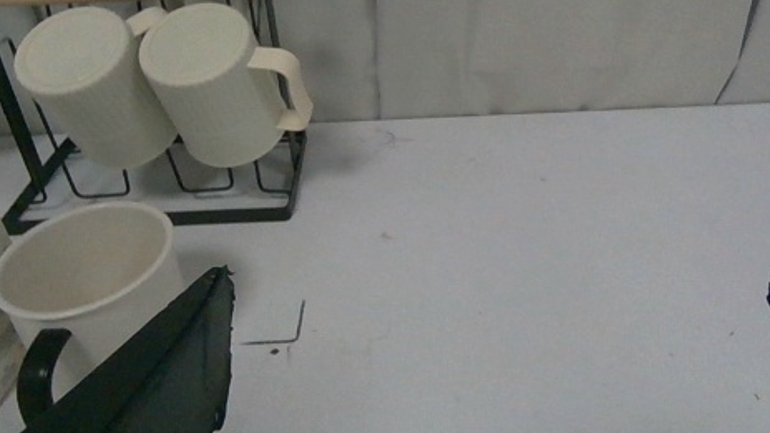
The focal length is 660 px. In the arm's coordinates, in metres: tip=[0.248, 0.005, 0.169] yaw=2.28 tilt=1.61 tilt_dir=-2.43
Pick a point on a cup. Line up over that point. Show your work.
Cup: at (209, 73)
Going straight down, the gripper lands: below the picture
Gap right in the picture ~ -0.149 m
Gap up in the picture ~ 0.312 m
Picture right, in the arm's axes = (cos(yaw), sin(yaw)) = (cos(2.28), sin(2.28)) = (-0.651, 0.759)
Picture up, in the arm's axes = (-sin(yaw), cos(yaw)) = (-0.759, -0.651)
Move = gap right * picture right + gap up * picture up = -0.149 * (-0.651, 0.759) + 0.312 * (-0.759, -0.651) = (-0.140, -0.316) m
New position = tip + move = (0.248, 0.005) + (-0.140, -0.316) = (0.108, -0.311) m
Distance to move = sqrt((-0.140)**2 + (-0.316)**2) = 0.346 m
Lined up already (within 0.02 m)? 0.346 >= 0.02, so no
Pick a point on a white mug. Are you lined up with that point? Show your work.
White mug: at (95, 271)
Going straight down, the gripper lands: below the picture
Gap right in the picture ~ -0.223 m
Gap up in the picture ~ 0.247 m
Picture right, in the arm's axes = (cos(yaw), sin(yaw)) = (cos(2.28), sin(2.28)) = (-0.651, 0.759)
Picture up, in the arm's axes = (-sin(yaw), cos(yaw)) = (-0.759, -0.651)
Move = gap right * picture right + gap up * picture up = -0.223 * (-0.651, 0.759) + 0.247 * (-0.759, -0.651) = (-0.042, -0.330) m
New position = tip + move = (0.248, 0.005) + (-0.042, -0.330) = (0.206, -0.325) m
Distance to move = sqrt((-0.042)**2 + (-0.330)**2) = 0.333 m
Lined up (within 0.02 m)? 0.333 >= 0.02, so no
